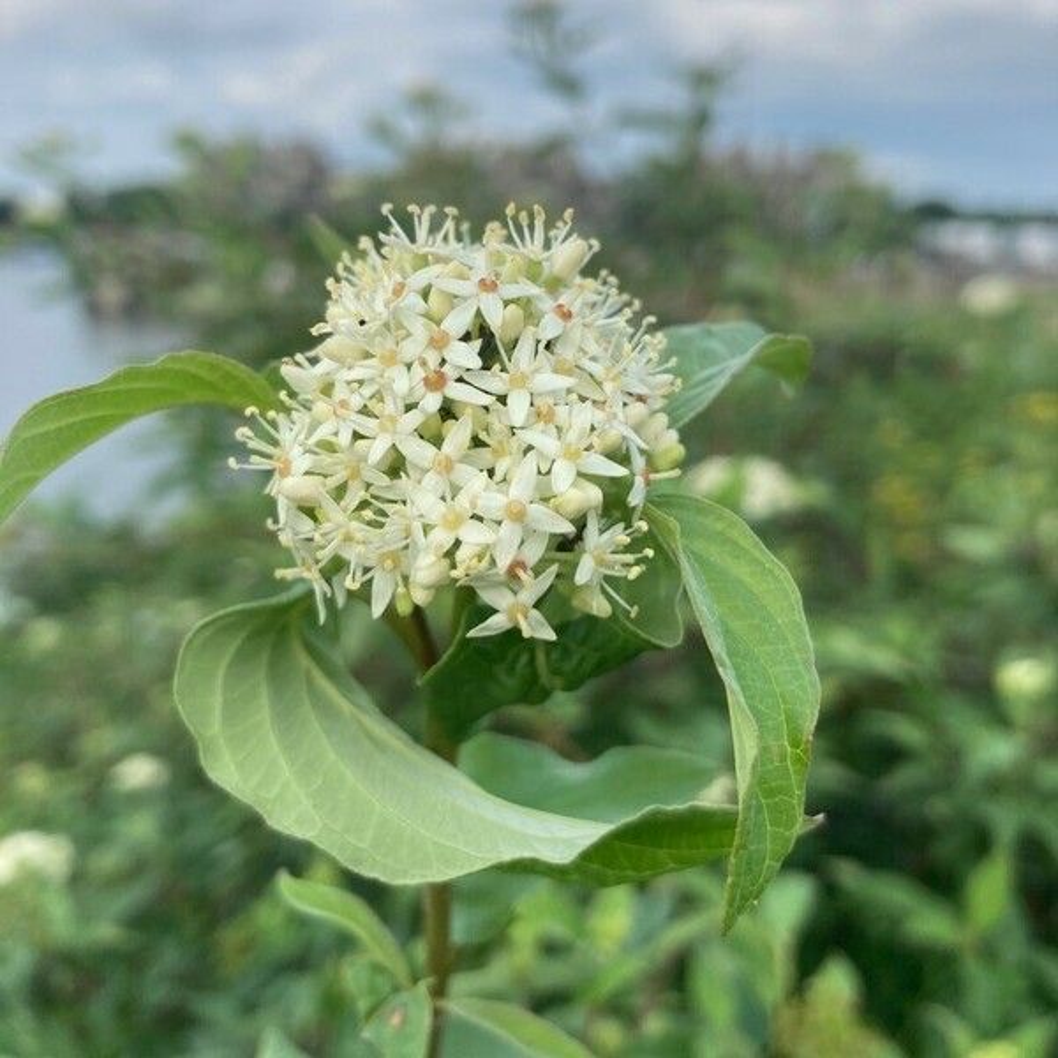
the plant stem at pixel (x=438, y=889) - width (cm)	0.3
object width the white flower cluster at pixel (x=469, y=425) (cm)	5.1
